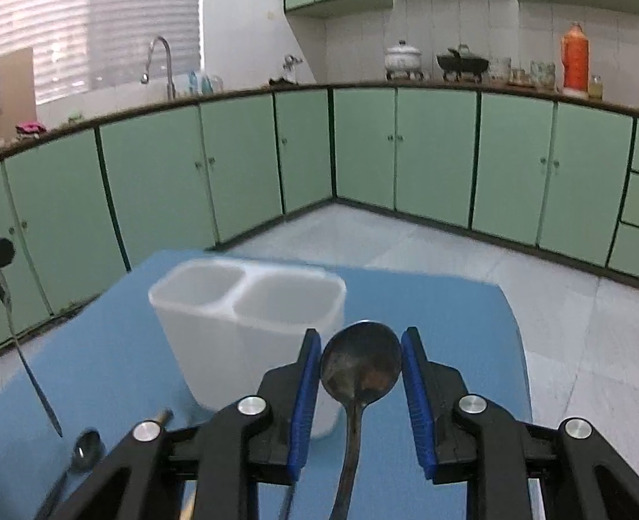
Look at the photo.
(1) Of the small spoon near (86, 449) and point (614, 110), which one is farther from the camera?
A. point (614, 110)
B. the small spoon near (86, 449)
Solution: A. point (614, 110)
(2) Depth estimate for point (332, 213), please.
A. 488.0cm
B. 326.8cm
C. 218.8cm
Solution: C. 218.8cm
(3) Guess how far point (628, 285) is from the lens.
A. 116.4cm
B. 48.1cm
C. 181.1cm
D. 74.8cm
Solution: A. 116.4cm
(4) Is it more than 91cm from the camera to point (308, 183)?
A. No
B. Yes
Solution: B. Yes
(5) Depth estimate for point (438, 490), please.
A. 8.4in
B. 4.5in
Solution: A. 8.4in
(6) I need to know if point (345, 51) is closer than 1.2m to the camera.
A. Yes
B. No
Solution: B. No
